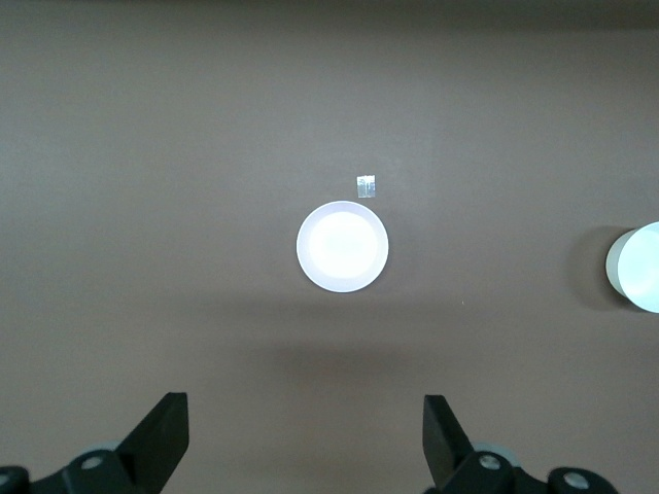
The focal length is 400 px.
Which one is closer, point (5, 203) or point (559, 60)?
point (559, 60)

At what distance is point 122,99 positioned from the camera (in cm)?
56.1

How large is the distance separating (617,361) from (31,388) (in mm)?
863

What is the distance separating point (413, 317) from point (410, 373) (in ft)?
0.27

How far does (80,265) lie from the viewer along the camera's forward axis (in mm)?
583

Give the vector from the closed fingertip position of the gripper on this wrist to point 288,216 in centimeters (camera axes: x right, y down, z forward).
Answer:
(-5.1, -11.1, 39.8)

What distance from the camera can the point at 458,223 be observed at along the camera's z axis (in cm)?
55.2

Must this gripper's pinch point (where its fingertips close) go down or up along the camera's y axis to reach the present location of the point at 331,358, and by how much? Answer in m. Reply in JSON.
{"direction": "down", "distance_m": 0.093}

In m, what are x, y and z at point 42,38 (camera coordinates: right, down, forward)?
(-0.409, -0.301, 0.560)

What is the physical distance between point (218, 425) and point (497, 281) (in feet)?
1.50

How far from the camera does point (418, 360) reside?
571mm

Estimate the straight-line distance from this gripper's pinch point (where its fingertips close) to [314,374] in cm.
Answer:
43.2

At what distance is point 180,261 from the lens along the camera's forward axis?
0.57 meters

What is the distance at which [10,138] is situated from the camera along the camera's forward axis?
1.881 feet

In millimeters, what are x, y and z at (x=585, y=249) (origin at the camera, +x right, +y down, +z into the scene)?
(349, -3, 546)

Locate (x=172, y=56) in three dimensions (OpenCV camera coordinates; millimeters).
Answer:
(-224, -273, 553)

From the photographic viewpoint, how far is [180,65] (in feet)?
1.82

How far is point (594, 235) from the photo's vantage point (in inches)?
21.43

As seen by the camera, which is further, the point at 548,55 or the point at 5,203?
the point at 5,203

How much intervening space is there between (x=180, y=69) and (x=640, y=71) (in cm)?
62.1

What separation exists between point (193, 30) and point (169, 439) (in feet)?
1.88

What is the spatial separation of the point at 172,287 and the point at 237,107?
0.897 ft

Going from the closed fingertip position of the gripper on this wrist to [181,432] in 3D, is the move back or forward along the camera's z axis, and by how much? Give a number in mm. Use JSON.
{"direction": "back", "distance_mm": 20}

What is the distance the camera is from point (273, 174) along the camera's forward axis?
22.00 inches

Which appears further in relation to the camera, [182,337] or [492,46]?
[182,337]
